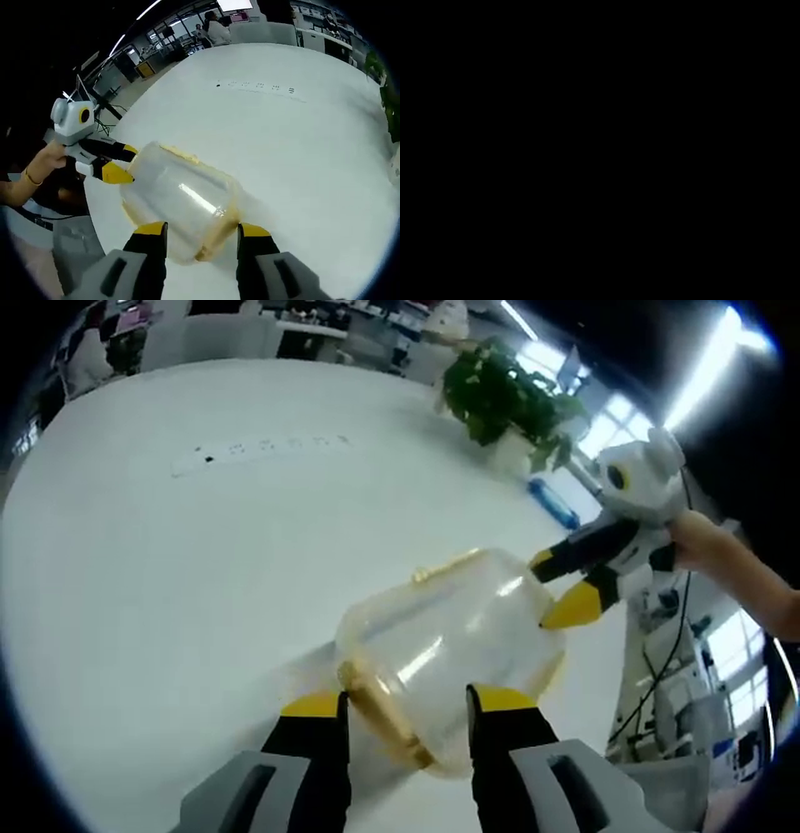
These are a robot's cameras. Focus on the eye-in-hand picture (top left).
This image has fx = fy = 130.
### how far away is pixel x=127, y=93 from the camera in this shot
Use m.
3.925 m

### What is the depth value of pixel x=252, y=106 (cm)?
25.2 cm

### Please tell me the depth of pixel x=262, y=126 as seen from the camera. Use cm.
21.8 cm

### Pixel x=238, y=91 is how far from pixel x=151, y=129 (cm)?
26.7 cm

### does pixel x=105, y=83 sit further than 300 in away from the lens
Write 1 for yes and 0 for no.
0

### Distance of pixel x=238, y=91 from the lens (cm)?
29.6 cm

